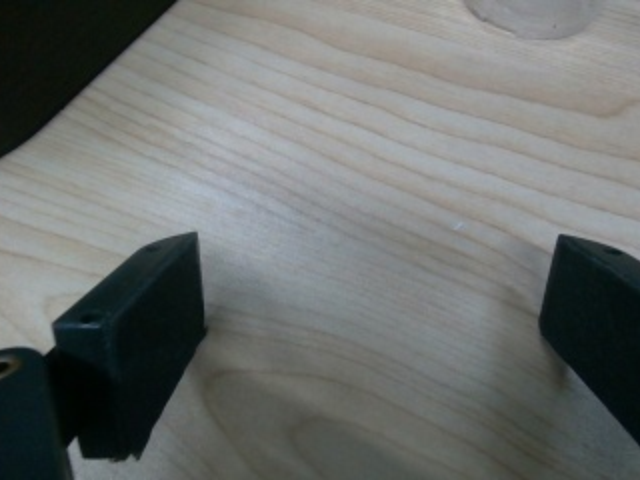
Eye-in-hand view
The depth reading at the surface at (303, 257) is 10.9 centimetres.
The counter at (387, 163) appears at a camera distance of 12.2 centimetres.
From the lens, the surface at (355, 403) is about 9.2 centimetres away.
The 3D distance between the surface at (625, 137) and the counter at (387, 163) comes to 7.1 centimetres.
